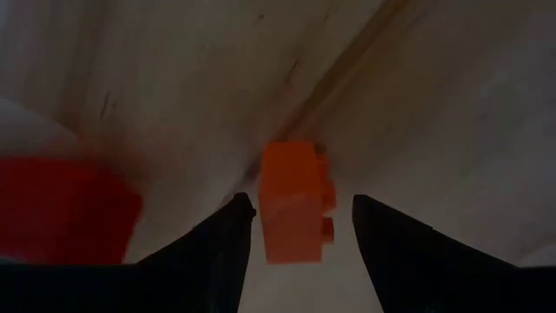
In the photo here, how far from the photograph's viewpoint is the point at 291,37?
0.09 meters

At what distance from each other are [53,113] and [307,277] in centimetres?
13.8

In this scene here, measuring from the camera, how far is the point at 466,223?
5.10 inches

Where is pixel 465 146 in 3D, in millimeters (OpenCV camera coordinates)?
(72, -5, 109)

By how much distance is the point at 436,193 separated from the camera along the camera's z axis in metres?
0.12

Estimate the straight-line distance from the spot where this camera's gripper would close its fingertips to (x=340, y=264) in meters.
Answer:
0.06

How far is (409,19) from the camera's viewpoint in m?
0.09

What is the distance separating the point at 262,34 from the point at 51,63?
73mm

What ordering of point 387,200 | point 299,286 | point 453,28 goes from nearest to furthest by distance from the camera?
point 453,28 < point 387,200 < point 299,286

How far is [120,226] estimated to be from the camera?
0.371 ft

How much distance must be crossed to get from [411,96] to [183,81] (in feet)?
0.26

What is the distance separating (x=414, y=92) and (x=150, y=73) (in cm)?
9.2

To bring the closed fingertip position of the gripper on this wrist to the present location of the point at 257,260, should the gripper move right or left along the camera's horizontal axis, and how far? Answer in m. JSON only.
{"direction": "left", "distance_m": 0.022}

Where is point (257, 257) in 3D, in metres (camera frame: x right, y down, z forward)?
(-0.012, 0.051, 0.145)

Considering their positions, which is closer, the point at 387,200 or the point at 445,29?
the point at 445,29

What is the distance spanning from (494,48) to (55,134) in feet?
0.53

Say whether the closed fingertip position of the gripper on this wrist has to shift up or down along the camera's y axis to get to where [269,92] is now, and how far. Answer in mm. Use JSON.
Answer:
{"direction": "up", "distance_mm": 42}

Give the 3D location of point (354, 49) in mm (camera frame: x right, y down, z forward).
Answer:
(24, -35, 91)

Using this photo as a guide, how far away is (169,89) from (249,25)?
36 millimetres

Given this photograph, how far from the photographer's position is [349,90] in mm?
98

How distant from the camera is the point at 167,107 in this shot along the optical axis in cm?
10.3

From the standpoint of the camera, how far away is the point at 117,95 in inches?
3.97

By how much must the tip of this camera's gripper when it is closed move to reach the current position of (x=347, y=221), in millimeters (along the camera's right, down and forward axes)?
(21, 10, 21)

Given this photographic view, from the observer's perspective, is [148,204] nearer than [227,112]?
No

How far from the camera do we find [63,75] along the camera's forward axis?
98 millimetres

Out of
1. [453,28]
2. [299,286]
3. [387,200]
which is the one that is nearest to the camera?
[453,28]
